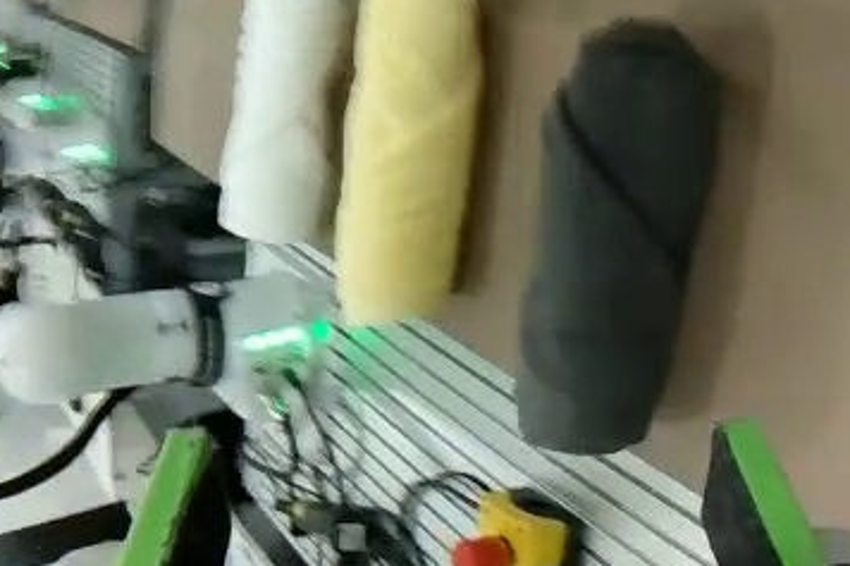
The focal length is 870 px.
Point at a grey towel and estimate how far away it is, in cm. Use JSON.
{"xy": [621, 230], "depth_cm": 38.7}
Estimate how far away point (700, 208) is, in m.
0.411
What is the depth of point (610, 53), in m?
0.386
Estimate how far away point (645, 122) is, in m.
0.377
